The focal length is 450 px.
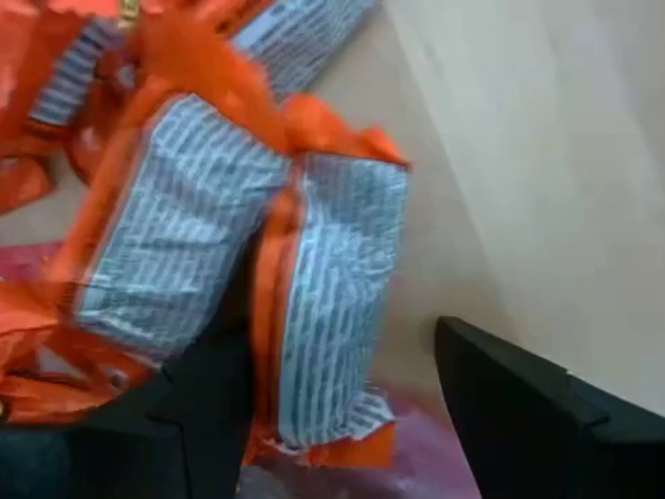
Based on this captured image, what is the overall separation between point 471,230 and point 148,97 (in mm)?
75

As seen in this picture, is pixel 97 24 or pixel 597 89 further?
pixel 597 89

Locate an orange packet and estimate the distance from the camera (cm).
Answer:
(306, 262), 8.0 cm

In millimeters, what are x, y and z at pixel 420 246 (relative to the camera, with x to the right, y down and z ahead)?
(21, -1, 108)

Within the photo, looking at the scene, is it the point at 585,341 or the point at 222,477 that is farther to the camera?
the point at 585,341

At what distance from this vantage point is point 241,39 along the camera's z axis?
82 millimetres

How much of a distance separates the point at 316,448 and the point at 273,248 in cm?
4.2

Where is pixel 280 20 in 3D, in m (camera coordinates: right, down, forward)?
(-0.010, -0.043, 0.084)

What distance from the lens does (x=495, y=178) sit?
0.108m

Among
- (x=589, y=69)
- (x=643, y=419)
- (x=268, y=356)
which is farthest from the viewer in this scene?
(x=589, y=69)

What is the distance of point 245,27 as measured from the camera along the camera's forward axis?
0.082 metres

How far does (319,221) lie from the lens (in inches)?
3.25

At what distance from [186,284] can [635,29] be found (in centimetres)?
11.7

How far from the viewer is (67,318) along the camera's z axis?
0.264ft

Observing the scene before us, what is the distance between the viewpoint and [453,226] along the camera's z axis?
0.354 feet

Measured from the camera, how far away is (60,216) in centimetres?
10.4

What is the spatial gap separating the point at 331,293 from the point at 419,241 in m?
0.035

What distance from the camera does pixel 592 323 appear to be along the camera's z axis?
109mm
